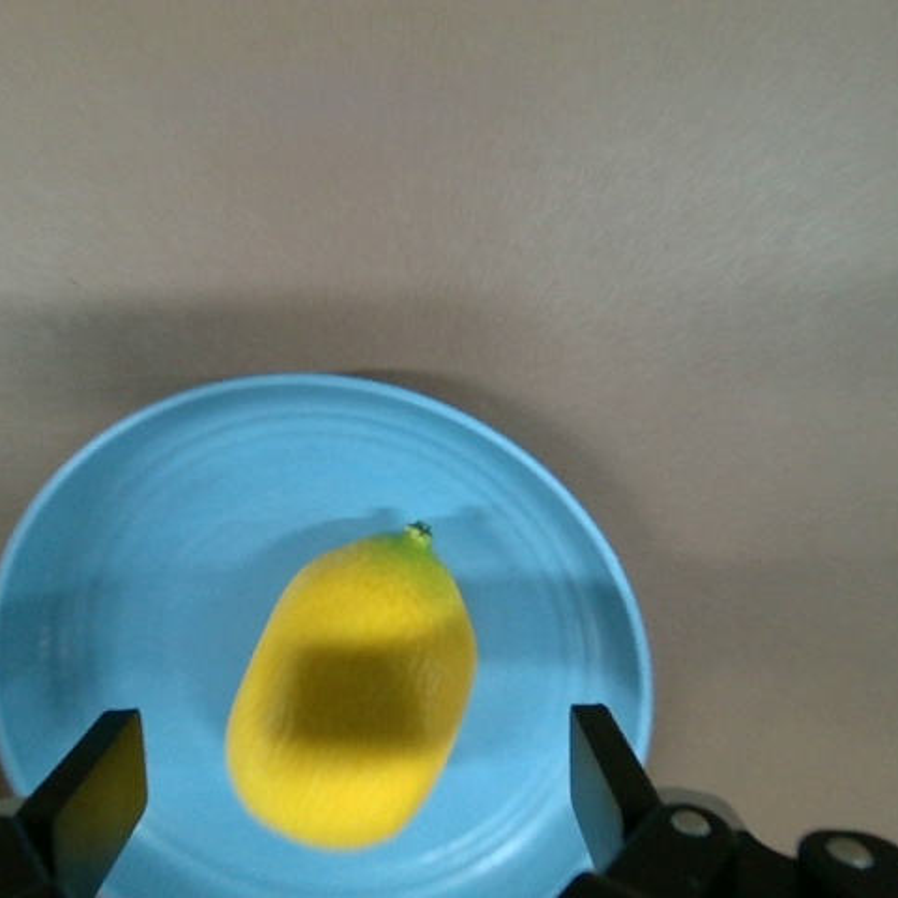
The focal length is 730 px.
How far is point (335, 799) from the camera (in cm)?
17.7
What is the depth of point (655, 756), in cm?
24.0
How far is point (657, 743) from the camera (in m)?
0.24
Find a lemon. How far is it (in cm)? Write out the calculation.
Pixel: (350, 706)
Edges: (297, 839), (423, 524)
Size in pixels = √((423 − 297)² + (839 − 524)²) = 339 px
True size ≈ 8.7 cm
Distance = focal length × true size ÷ size in pixels = 730 × 8.7 ÷ 339 = 18.7 cm
